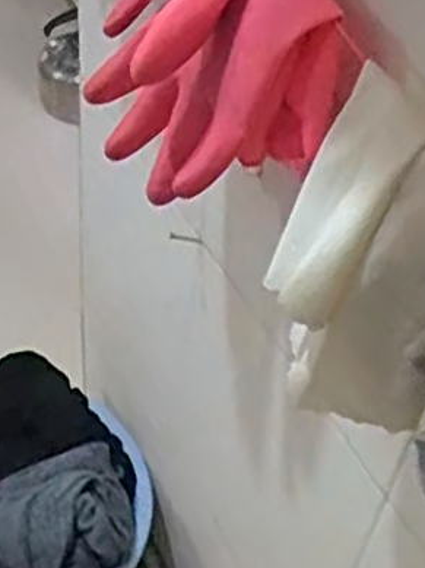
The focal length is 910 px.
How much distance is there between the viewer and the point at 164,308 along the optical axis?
3.584 ft

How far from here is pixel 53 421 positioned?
1.061 metres

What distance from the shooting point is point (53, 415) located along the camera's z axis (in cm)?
106.5

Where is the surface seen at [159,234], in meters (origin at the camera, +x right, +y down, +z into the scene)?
(-0.061, -0.058, 1.053)

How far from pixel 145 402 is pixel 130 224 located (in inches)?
9.11

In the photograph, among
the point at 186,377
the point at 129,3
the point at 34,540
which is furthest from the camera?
the point at 186,377

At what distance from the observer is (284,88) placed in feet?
1.594

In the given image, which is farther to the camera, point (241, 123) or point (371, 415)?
point (241, 123)

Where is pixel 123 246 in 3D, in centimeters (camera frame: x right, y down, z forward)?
(-10.5, -4.5, 107.2)

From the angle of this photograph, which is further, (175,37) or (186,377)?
(186,377)

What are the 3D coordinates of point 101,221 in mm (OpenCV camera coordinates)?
(-130, -73, 1059)

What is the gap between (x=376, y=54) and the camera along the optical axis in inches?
17.87

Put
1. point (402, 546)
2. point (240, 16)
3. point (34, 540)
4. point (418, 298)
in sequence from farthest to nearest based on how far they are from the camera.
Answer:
point (34, 540), point (402, 546), point (240, 16), point (418, 298)

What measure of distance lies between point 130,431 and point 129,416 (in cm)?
2.0

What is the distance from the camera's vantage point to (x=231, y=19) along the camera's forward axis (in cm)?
47.3

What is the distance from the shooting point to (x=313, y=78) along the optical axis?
466 millimetres

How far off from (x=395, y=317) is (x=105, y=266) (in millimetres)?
716

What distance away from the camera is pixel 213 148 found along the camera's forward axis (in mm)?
506

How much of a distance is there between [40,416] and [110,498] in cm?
13.5

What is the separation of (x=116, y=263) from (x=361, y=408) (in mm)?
679

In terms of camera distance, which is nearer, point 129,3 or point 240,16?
point 240,16

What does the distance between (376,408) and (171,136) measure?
0.647 ft

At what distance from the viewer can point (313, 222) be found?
0.426 meters
